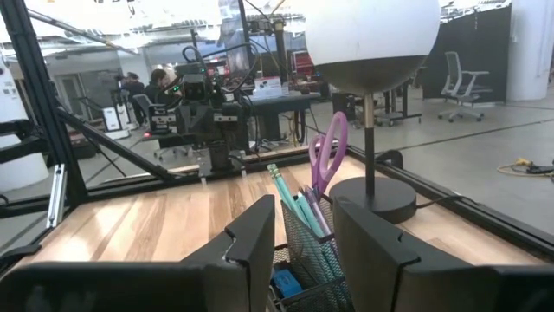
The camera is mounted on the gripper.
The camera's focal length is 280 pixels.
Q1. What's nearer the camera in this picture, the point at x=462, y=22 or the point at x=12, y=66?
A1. the point at x=12, y=66

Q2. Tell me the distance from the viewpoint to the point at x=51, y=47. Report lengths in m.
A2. 3.99 meters

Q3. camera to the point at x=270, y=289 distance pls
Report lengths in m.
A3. 0.33 meters

